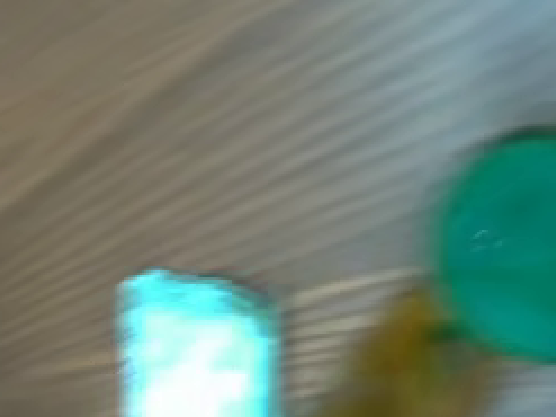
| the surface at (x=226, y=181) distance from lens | 13.4 inches |
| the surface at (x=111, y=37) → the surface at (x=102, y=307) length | 5.6 inches |
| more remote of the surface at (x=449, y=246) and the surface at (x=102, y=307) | the surface at (x=102, y=307) |
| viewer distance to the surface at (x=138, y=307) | 14.2 inches |
